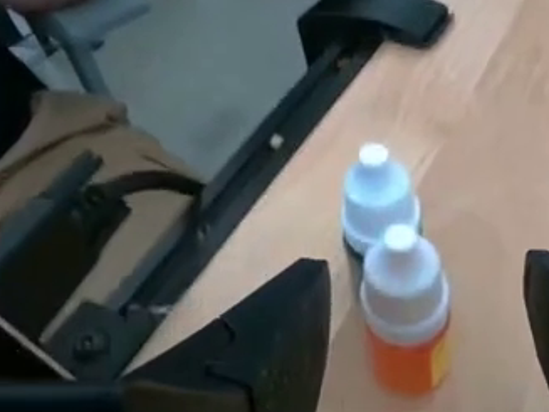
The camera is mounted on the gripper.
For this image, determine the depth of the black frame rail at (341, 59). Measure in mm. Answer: about 216 millimetres
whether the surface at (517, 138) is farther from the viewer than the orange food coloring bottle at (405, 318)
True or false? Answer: true
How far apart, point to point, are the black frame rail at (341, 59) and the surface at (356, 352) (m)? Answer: about 0.126 metres
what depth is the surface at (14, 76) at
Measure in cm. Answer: about 59.7 centimetres
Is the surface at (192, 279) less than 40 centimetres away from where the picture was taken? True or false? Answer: true
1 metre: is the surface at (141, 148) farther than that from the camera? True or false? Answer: false
